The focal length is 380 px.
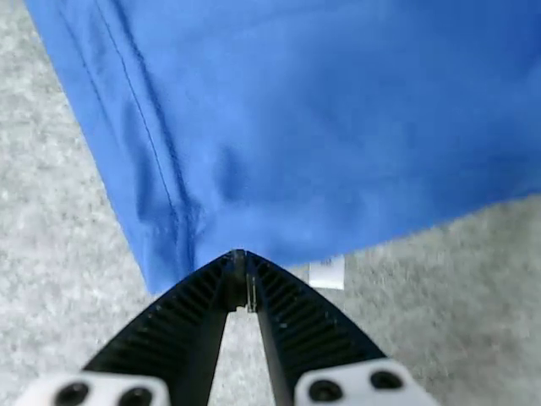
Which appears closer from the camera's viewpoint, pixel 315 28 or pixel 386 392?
pixel 386 392

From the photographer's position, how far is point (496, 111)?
0.459 feet

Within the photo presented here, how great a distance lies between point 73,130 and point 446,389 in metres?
0.202

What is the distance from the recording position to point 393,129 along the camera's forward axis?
0.464 feet

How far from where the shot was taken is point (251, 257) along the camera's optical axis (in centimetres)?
12.7

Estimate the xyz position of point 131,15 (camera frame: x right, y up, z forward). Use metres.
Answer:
(-0.045, 0.064, 0.135)

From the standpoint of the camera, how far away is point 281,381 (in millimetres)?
81

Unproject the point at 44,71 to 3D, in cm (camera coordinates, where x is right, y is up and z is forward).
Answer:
(-7.9, 4.7, 14.1)

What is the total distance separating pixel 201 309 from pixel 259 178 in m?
0.061

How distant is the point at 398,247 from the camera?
0.526 ft

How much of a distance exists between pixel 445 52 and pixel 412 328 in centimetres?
11.6

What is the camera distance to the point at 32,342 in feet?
0.588

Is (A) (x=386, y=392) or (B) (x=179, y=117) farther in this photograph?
(B) (x=179, y=117)

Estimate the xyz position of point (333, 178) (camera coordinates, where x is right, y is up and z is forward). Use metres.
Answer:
(0.028, 0.008, 0.146)

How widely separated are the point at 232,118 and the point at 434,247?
0.321 ft

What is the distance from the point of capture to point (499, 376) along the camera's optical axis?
0.181 metres

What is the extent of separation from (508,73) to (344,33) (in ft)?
0.200

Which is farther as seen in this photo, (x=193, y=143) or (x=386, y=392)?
(x=193, y=143)

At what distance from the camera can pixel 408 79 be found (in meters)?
0.138

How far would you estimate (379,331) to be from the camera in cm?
17.4

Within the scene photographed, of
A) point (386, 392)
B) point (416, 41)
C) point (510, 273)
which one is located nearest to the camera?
point (386, 392)

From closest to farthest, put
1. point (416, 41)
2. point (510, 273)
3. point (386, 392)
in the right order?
point (386, 392) < point (416, 41) < point (510, 273)

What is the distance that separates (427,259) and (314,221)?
0.172ft
